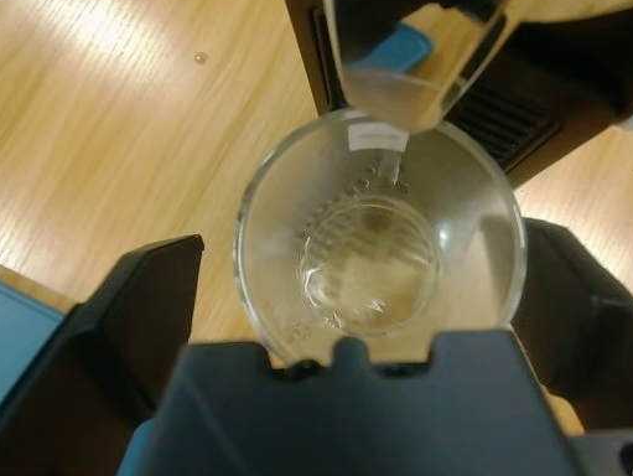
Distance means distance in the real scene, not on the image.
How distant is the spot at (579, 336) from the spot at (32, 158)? around 27.6cm
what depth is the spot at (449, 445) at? around 4.2cm
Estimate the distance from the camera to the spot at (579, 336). around 7.2cm
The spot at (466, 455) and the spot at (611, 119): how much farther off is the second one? around 3.8cm
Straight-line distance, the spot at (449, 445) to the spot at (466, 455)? around 0.2cm
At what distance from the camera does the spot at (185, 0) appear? around 23.5cm
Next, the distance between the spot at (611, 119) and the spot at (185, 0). around 24.2cm
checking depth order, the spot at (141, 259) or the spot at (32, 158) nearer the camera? the spot at (141, 259)
